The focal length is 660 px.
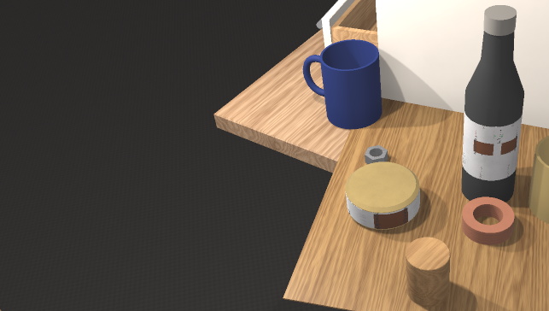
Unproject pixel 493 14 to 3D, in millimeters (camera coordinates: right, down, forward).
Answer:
(210, -135, 621)

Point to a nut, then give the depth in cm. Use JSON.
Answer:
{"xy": [376, 155], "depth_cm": 84.1}

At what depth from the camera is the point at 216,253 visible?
197.1 centimetres

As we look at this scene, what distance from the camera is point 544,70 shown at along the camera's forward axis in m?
0.785

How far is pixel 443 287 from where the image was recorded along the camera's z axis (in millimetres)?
640

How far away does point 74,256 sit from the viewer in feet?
6.731

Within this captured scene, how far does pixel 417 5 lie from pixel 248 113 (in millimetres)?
288

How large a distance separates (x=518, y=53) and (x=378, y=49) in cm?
18.6

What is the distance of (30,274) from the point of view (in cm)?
202.2

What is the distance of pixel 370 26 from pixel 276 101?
214mm

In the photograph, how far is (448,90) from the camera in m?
0.873

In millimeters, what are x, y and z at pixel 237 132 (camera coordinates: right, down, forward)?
(-53, -34, 961)

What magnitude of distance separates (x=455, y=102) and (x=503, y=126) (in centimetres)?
21.2

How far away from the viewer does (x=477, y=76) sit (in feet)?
2.172

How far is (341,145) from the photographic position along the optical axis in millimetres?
872
